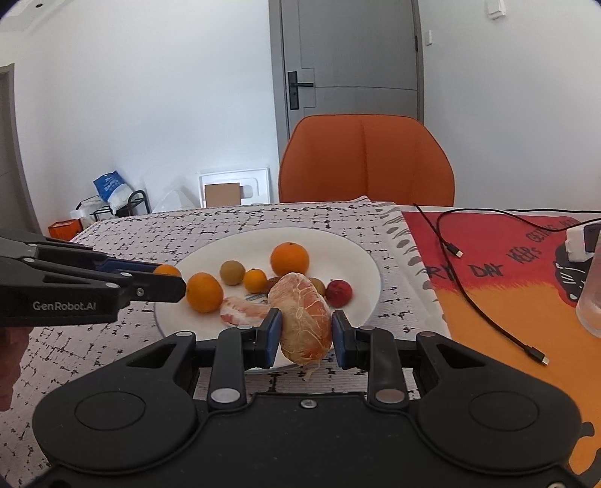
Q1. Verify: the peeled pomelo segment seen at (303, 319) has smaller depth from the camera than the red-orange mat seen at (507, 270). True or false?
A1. true

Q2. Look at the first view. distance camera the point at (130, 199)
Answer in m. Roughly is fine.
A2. 1.6

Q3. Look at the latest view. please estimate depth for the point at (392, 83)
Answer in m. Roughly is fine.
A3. 1.4

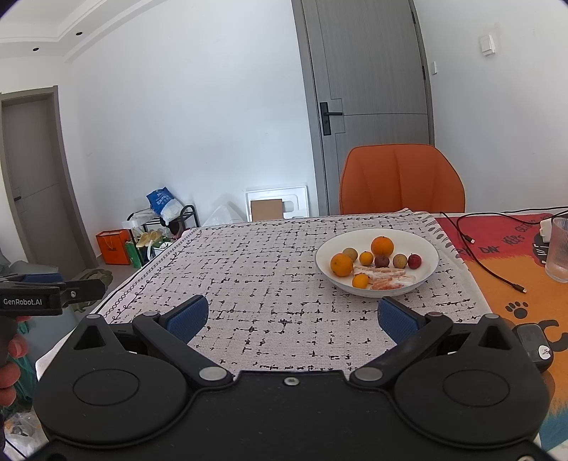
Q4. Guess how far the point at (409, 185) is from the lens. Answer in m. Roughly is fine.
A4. 0.9

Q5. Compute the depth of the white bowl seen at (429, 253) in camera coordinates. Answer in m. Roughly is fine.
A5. 0.4

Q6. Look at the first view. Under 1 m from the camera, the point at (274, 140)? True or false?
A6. false

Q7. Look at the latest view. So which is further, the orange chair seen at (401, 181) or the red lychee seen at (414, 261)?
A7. orange chair

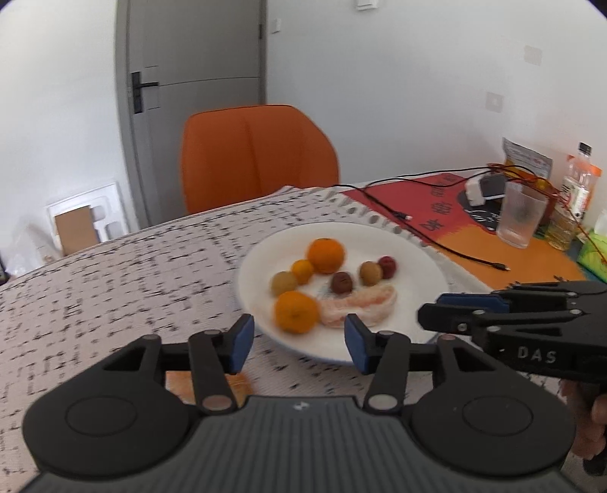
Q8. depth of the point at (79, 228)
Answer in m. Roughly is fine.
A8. 1.2

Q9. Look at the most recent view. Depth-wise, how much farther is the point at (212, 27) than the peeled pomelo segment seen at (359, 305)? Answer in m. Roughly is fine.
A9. 0.9

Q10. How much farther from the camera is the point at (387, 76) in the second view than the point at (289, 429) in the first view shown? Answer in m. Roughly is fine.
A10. 1.5

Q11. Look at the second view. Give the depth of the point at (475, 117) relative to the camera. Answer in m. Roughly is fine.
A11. 1.0

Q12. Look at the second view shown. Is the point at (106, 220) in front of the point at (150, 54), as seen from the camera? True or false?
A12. false

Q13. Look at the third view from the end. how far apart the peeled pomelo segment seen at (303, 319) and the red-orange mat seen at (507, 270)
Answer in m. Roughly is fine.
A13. 0.3

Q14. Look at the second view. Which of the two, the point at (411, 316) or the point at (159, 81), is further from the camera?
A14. point at (159, 81)

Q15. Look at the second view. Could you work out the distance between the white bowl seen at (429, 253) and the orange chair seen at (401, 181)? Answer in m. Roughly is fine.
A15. 0.6

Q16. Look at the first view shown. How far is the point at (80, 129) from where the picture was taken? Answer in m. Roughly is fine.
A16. 1.5

